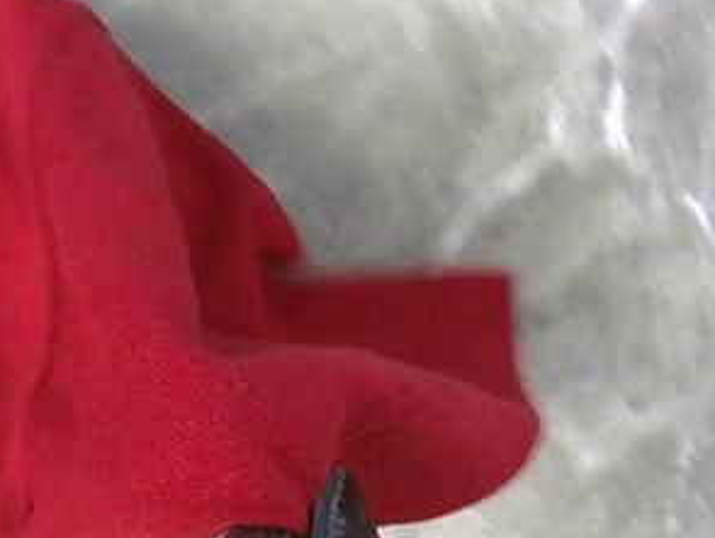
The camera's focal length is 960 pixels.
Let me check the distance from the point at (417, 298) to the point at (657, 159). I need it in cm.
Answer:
around 8 centimetres
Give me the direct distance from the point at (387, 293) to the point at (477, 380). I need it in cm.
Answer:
around 3 centimetres
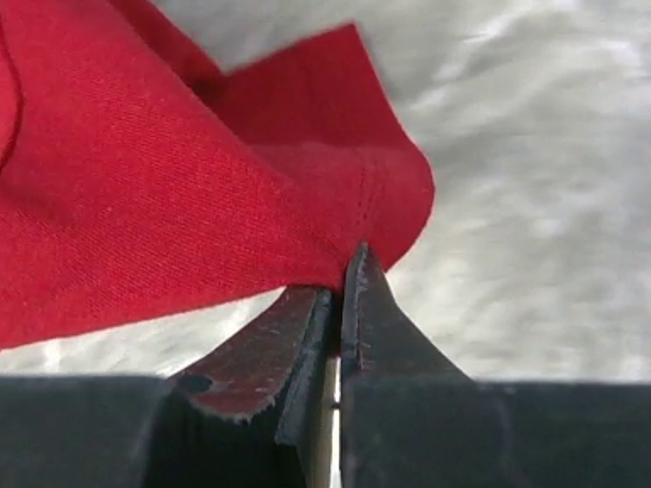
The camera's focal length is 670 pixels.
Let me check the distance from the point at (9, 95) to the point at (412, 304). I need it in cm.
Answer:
around 17 centimetres
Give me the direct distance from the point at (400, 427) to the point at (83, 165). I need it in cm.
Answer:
around 23 centimetres
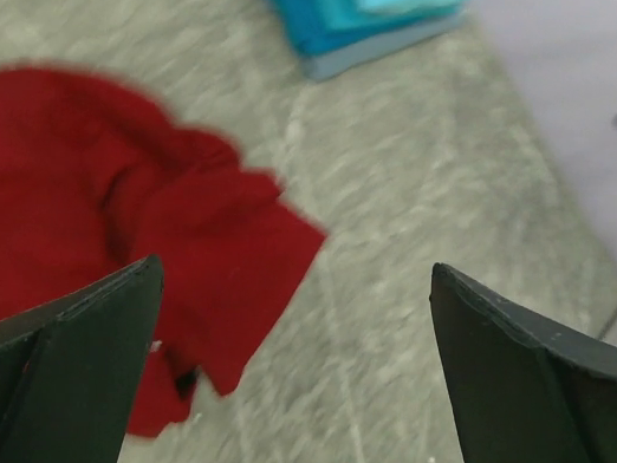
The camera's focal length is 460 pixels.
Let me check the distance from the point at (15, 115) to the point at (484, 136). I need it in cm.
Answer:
around 53 centimetres
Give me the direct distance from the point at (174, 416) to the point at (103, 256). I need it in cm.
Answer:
around 13 centimetres
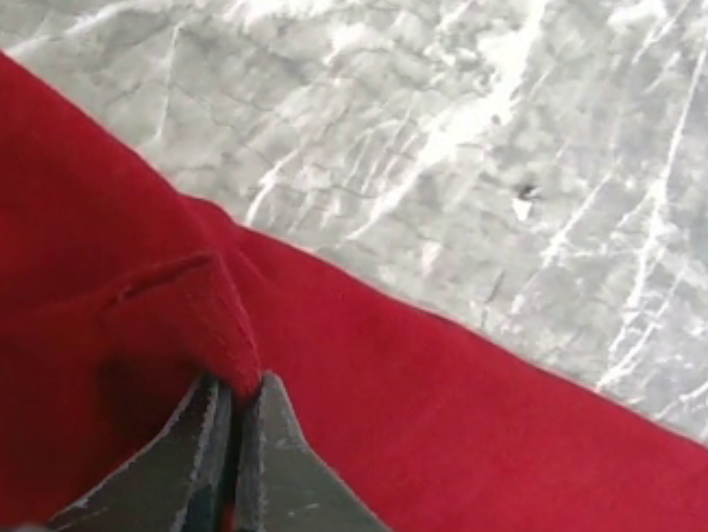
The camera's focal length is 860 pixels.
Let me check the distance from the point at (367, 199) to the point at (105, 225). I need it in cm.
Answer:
around 10 centimetres
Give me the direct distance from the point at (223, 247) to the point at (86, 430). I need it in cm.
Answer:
around 6 centimetres
